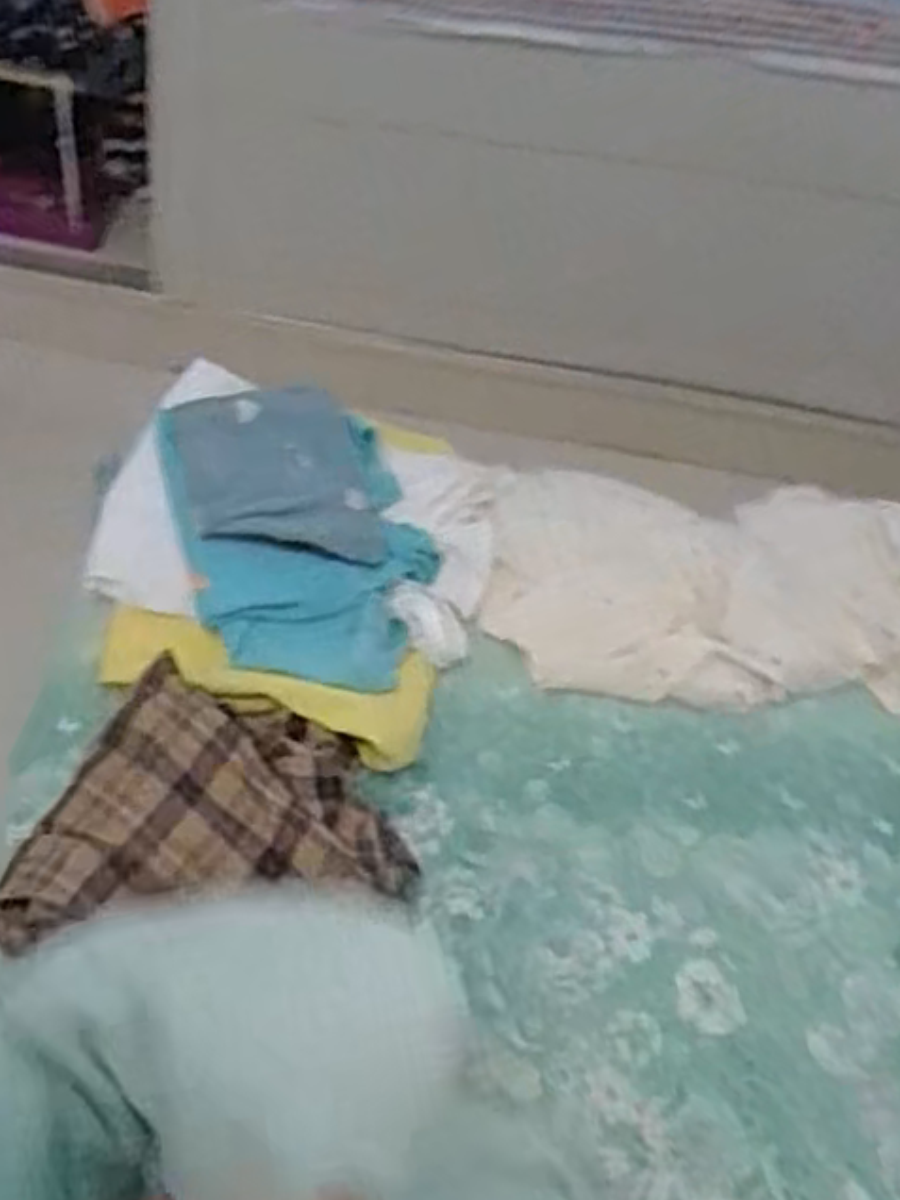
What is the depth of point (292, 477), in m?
0.96
